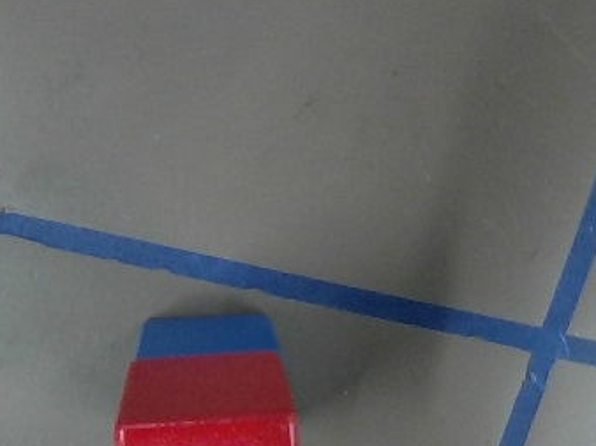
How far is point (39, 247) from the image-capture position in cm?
29.2

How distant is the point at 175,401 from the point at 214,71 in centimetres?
12.0

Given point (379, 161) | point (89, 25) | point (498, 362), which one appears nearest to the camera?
point (89, 25)

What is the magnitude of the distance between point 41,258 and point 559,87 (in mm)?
194

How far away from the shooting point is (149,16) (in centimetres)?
28.1

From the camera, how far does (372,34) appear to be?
0.292 m

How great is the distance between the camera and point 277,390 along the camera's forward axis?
0.751 feet

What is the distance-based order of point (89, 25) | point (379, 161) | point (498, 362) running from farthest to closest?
point (498, 362) > point (379, 161) > point (89, 25)

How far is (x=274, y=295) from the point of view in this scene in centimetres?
30.6

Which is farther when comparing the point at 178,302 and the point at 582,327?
the point at 582,327

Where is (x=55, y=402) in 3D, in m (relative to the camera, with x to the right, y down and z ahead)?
(-0.093, 0.069, 0.304)

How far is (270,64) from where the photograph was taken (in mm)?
290

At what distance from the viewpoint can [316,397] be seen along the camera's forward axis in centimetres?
31.7

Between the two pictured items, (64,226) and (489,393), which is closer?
(64,226)

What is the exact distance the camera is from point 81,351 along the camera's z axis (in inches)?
11.88

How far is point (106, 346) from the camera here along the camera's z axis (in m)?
0.303

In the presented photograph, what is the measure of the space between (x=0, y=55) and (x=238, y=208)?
0.098 m

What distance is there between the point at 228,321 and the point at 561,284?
0.126 metres

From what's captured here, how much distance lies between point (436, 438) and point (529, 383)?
42 mm

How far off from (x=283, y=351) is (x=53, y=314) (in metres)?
0.088

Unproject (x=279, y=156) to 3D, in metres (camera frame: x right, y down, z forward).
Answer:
(-0.007, -0.024, 0.296)

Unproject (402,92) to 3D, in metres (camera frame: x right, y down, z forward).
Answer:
(0.036, -0.045, 0.297)

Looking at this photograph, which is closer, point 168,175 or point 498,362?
point 168,175
